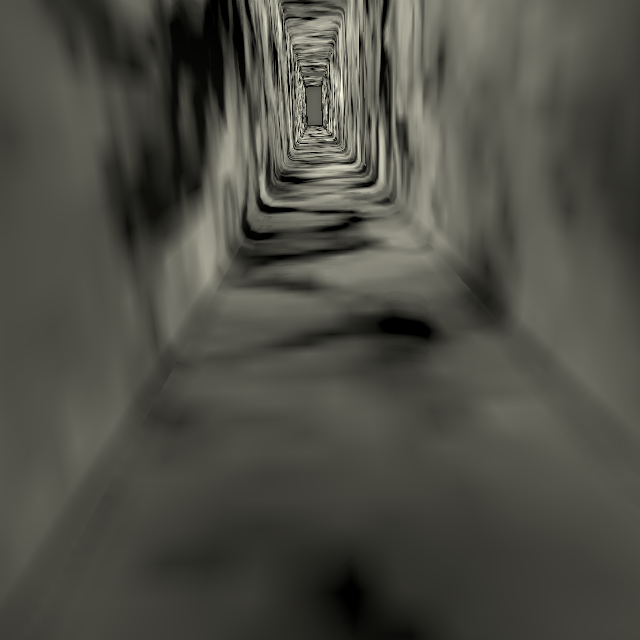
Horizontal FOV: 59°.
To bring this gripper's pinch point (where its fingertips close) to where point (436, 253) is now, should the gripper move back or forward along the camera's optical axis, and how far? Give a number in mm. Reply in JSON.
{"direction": "back", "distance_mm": 69}

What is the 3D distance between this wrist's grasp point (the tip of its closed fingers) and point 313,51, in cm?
49.6

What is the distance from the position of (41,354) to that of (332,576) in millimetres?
21

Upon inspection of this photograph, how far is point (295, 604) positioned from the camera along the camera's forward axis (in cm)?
3.0

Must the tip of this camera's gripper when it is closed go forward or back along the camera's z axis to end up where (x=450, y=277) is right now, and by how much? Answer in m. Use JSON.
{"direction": "back", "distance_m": 0.082}

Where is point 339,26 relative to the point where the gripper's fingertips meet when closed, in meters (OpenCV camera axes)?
(0.019, -0.225, 0.230)

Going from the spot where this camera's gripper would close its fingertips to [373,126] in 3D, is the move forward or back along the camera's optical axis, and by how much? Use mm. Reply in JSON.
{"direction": "forward", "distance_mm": 36}

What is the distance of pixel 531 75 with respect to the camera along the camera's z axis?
55 millimetres

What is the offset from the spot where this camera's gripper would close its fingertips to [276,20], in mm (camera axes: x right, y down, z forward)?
(-17, -167, 114)

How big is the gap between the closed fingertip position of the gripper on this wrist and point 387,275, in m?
0.083

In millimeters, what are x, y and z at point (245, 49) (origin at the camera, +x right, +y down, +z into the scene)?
(-19, -68, 142)

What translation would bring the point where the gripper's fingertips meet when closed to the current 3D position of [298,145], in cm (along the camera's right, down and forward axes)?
(-1.3, -16.8, 31.7)

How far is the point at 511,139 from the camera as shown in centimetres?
6.2

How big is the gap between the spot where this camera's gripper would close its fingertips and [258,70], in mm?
95

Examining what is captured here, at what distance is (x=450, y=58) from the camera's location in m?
0.087

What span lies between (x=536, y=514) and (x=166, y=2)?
65mm

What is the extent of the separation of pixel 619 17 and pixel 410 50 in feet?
0.296
